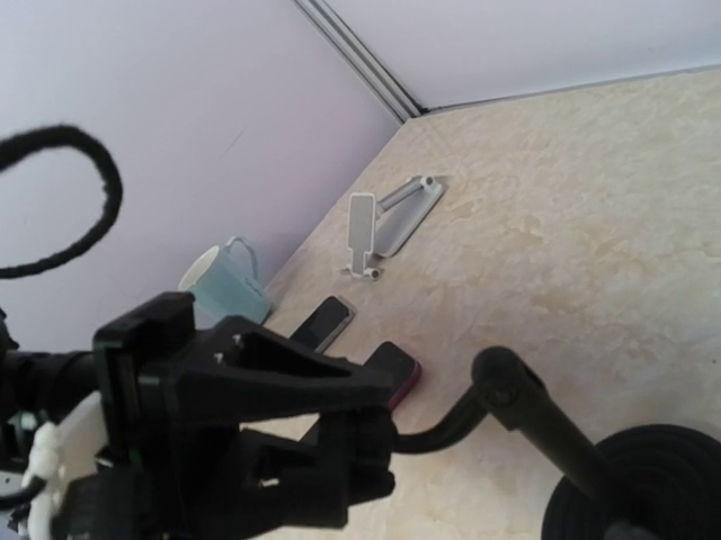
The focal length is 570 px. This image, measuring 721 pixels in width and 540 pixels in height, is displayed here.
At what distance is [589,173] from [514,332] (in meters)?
0.173

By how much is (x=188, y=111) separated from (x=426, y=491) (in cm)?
66.4

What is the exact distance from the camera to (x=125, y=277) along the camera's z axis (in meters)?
0.817

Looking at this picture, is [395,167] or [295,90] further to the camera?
[295,90]

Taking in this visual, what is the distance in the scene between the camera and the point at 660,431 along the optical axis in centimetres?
27.6

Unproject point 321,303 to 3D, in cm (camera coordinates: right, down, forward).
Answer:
(-3.9, 3.8, 67.1)

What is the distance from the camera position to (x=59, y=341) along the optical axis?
783 millimetres

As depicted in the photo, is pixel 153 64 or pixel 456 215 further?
pixel 153 64

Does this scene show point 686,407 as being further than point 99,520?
Yes

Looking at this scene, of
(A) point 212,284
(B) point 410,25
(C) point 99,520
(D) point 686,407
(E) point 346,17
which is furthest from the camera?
(E) point 346,17

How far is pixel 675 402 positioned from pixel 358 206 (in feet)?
1.415

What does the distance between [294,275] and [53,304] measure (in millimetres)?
355

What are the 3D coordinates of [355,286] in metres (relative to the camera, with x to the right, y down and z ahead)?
(0.001, 0.018, 0.663)

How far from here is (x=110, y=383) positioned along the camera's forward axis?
186 mm

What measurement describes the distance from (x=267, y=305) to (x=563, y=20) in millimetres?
516

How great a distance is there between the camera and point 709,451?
0.820 ft

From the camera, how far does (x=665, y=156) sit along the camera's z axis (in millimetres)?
432

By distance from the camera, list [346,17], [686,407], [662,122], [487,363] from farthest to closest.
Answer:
[346,17] → [662,122] → [686,407] → [487,363]

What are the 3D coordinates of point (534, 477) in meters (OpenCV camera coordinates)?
(0.108, 0.125, 0.326)

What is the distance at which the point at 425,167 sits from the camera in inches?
29.70

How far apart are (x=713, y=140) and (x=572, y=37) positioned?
0.254 metres

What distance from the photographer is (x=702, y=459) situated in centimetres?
25.0

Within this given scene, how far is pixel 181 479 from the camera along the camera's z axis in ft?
0.635
